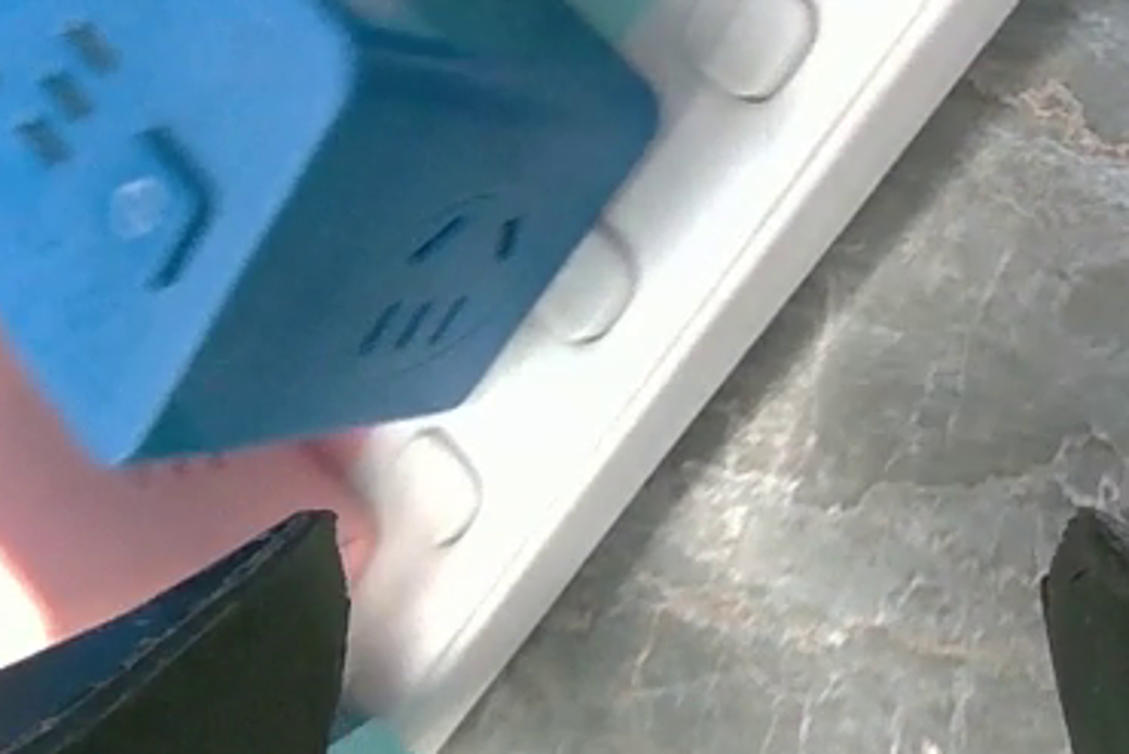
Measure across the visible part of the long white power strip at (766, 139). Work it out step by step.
Real size ≈ 4.0 cm
Edge pixels: (617, 24), (856, 209)
Size in the image = √((856 - 617)² + (209 - 24)²) = 302 px
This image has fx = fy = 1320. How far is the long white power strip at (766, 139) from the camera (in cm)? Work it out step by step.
Distance from the camera = focal length × real size / size in the image = 1320 × 4.0 / 302 = 17.5 cm
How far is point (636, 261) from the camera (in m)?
0.181
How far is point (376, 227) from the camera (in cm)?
14.2
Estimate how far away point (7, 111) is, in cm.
14.6
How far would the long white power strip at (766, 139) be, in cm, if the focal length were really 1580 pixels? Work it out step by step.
Distance from the camera = focal length × real size / size in the image = 1580 × 4.0 / 302 = 20.9 cm
